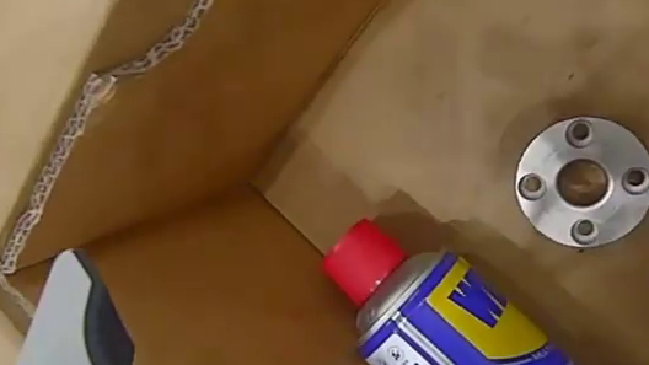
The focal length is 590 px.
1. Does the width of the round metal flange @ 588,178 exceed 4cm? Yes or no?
yes
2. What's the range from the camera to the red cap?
27.6cm
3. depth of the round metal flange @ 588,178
26.3cm
